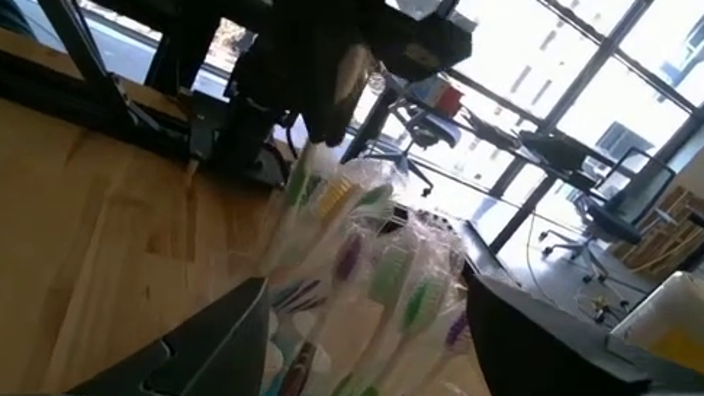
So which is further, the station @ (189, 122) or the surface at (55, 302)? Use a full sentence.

In terms of distance to the camera, between the station @ (189, 122) and the surface at (55, 302) the larger belongs to the station @ (189, 122).

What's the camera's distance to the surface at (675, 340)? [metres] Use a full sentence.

Measured from the camera, the surface at (675, 340) is 0.348 metres away.

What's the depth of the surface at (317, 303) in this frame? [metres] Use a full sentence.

Seen from the camera, the surface at (317, 303) lies at a depth of 0.240 metres.

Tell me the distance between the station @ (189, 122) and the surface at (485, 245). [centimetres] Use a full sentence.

Measured in 3D, the distance from the station @ (189, 122) to the surface at (485, 245) is 318.7 centimetres.

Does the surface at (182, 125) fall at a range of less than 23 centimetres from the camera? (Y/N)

N

